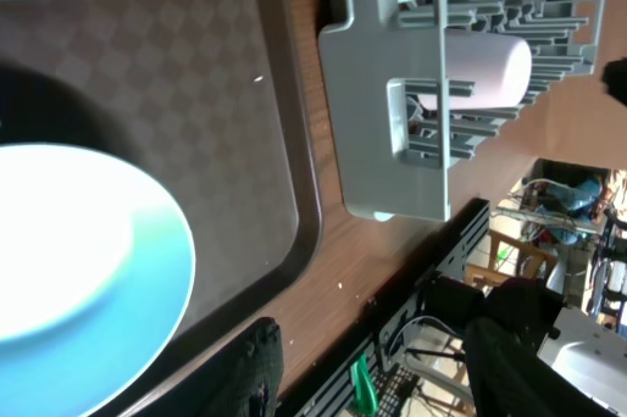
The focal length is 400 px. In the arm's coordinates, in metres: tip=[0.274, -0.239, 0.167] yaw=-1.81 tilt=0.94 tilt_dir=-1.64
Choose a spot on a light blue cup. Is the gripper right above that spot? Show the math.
Light blue cup: pixel (55, 372)
Going straight down, the gripper lands at: (91, 199)
Offset right in the image ≈ -0.033 m
Offset up in the image ≈ -0.072 m
Image right, in the arm's axes = (cos(yaw), sin(yaw)) = (cos(-1.81), sin(-1.81)) = (-0.237, -0.972)
Image up, in the arm's axes = (-sin(yaw), cos(yaw)) = (0.972, -0.237)
Move = offset right · image right + offset up · image up = -0.033 · (-0.237, -0.972) + (-0.072) · (0.972, -0.237) = (-0.062, 0.049) m
Goal = tip + move = (0.274, -0.239) + (-0.062, 0.049) = (0.212, -0.190) m
Distance to move = √((-0.062)² + 0.049²) = 0.079 m
Lined up (within 0.02 m)? 0.079 ≥ 0.02, so no
